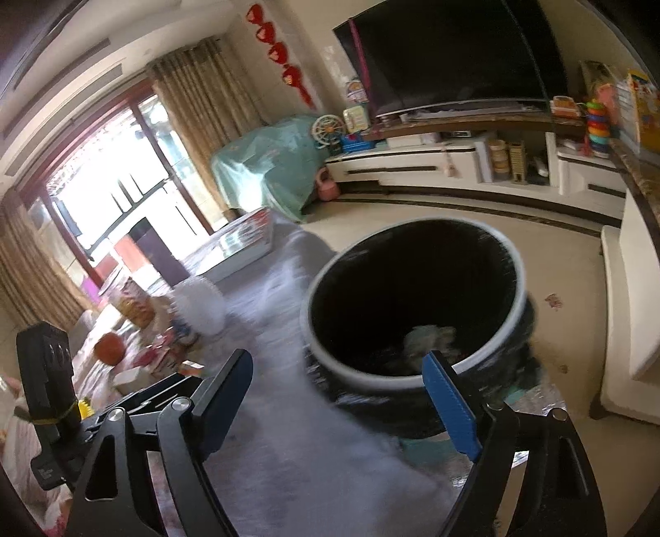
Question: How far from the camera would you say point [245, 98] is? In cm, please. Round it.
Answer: roughly 190 cm

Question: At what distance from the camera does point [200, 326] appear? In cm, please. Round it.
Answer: roughly 30 cm

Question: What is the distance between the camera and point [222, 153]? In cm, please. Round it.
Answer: roughly 184 cm

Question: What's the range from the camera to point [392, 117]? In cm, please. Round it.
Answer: roughly 123 cm

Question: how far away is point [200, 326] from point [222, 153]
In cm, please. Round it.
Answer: roughly 210 cm

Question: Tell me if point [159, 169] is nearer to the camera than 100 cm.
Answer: no

